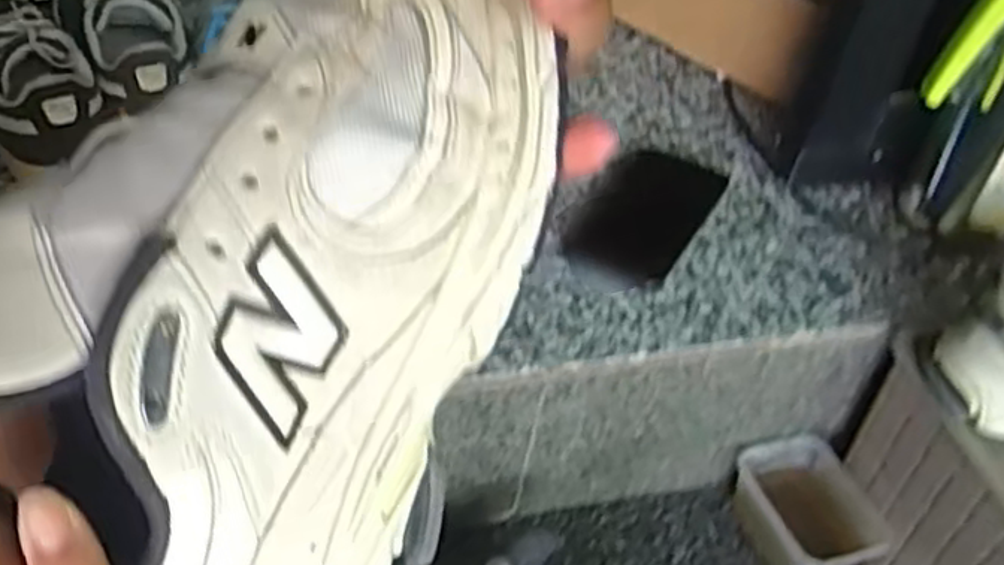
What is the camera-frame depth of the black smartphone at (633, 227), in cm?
73.5
